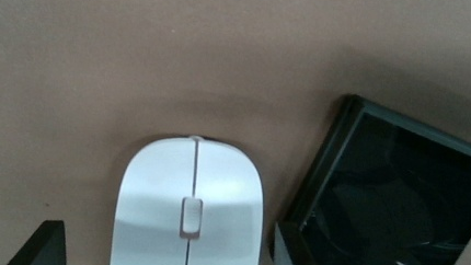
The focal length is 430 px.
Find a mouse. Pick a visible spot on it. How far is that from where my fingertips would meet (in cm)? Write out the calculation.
Where the fingertips would meet: pixel (169, 253), depth ≈ 16.4 cm
Mouse: pixel (188, 211), depth ≈ 15.3 cm
Forward = object depth - fingertip depth = 15.3 - 16.4 = -1.1 cm
Right of the fingertips ≈ 0.8 cm
Down from the fingertips ≈ -2.0 cm
Straight-line distance = √(forward² + right² + down²) = √((-1.1)² + 0.8² + (-2.0)²) = 2.4 cm
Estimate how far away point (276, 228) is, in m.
0.155
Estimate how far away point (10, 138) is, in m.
0.164
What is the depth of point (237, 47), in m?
0.163
